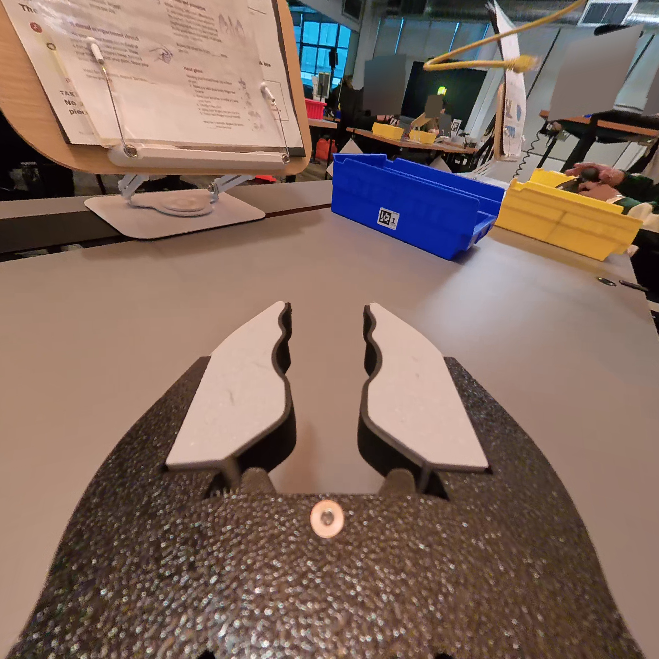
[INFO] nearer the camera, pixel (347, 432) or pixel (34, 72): pixel (347, 432)
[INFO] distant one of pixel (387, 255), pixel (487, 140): pixel (487, 140)
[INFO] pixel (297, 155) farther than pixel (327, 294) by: 86 mm
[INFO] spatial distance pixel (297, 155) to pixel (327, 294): 241 mm
